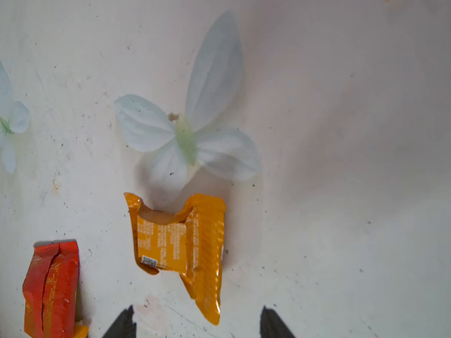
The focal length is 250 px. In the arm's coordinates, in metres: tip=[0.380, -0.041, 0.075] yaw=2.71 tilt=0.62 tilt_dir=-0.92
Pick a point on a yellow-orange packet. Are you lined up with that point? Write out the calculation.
Yellow-orange packet: at (178, 242)
Spot straight below the gripper: (251, 254)
Gap right in the image ≈ -0.041 m
Gap up in the image ≈ 0.004 m
Image right, in the arm's axes = (cos(yaw), sin(yaw)) = (cos(2.71), sin(2.71)) = (-0.908, 0.418)
Image up, in the arm's axes = (-sin(yaw), cos(yaw)) = (-0.418, -0.908)
Move = gap right × image right + gap up × image up = -0.041 × (-0.908, 0.418) + 0.004 × (-0.418, -0.908) = (0.036, -0.021) m
Goal = tip + move = (0.380, -0.041) + (0.036, -0.021) = (0.416, -0.062) m
Distance to move = √(0.036² + (-0.021)²) = 0.042 m
Lined up (within 0.02 m)? 0.042 ≥ 0.02, so no
